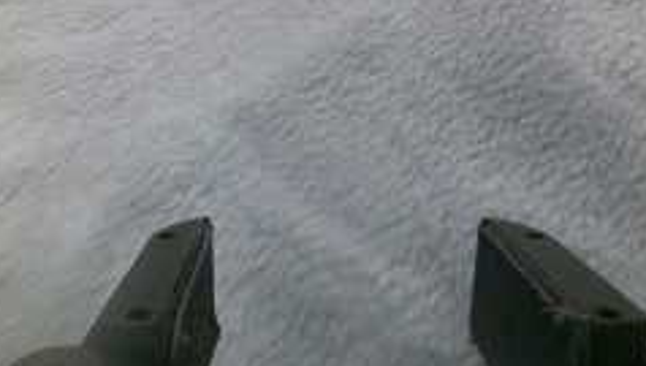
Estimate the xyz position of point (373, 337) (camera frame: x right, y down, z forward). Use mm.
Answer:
(11, 35, 131)

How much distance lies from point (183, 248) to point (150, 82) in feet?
0.334

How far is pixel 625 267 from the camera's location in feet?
0.389

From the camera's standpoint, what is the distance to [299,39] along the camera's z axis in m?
0.180

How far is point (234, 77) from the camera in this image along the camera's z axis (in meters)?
0.174

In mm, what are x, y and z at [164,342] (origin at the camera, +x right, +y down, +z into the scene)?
(-19, 19, 69)

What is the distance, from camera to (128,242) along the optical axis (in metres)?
0.151

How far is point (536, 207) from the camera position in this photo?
13.5 centimetres

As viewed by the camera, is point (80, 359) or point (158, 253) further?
point (158, 253)

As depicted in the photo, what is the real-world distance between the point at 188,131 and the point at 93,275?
0.047 meters

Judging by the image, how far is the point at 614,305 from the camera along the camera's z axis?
71 mm

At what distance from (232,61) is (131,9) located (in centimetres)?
4.7

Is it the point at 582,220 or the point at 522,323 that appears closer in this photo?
the point at 522,323

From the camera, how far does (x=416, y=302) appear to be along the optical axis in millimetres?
131

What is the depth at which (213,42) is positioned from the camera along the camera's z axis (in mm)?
185

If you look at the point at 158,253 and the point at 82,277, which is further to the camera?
the point at 82,277

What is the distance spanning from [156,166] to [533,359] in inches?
4.48
